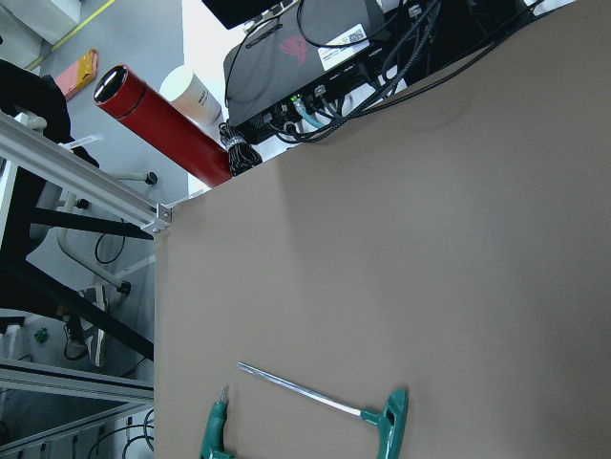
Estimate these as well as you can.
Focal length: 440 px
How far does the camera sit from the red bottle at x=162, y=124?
61.5 centimetres
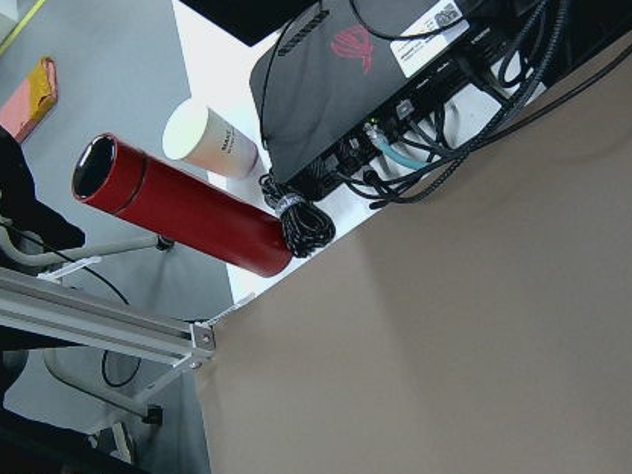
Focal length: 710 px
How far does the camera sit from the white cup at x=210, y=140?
79.0 centimetres
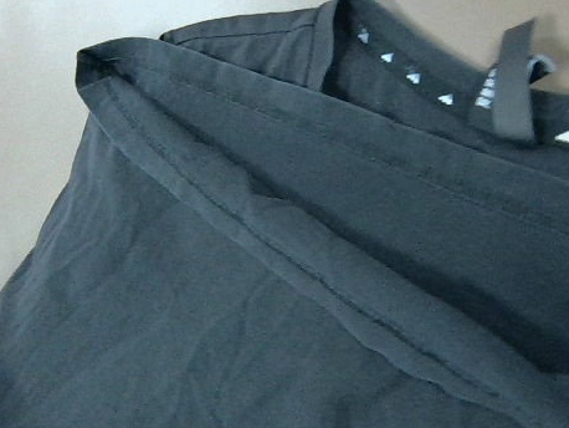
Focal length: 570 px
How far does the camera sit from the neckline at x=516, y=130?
23.0 centimetres
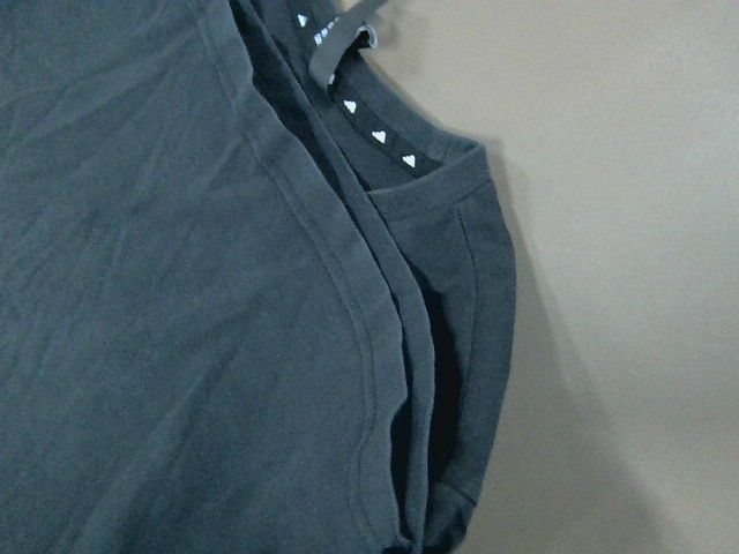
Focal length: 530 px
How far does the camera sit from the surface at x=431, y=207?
23.8 centimetres
